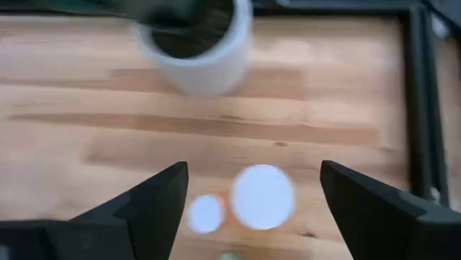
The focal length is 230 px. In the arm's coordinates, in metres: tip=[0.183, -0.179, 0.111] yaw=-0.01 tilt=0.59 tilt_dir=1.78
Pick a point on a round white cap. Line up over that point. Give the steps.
Round white cap: pixel (205, 209)
Where the gripper would land: (264, 175)
Error right in the image ≈ -0.046 m
Error up in the image ≈ -0.027 m
Image right, in the arm's axes = (cos(yaw), sin(yaw)) = (cos(-0.01), sin(-0.01)) = (1.000, -0.010)
Image up, in the arm's axes = (-sin(yaw), cos(yaw)) = (0.010, 1.000)
Move = error right · image right + error up · image up = -0.046 · (1.000, -0.010) + (-0.027) · (0.010, 1.000) = (-0.046, -0.027) m
New position = tip + move = (0.183, -0.179) + (-0.046, -0.027) = (0.137, -0.206) m
Length of the move = √((-0.046)² + (-0.027)²) = 0.053 m
Lined up before the move (within 0.02 m)? 0.053 ≥ 0.02, so no
